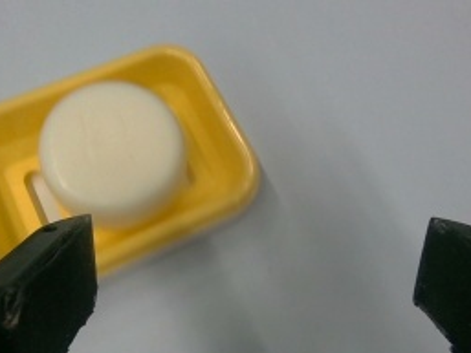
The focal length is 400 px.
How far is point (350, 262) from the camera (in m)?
0.21
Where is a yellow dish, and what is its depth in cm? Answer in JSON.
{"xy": [0, 198], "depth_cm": 19.3}
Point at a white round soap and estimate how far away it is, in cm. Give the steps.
Position in the image: (112, 154)
Opposite edges: (48, 185), (176, 121)
Apparent size = sqrt((176 - 48)**2 + (185 - 121)**2) = 143 px
Physical size ~ 6.1 cm
Depth = focal length * physical size / apparent size = 400 * 6.1 / 143 = 17.1 cm
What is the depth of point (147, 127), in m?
0.17
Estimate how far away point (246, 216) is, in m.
0.22
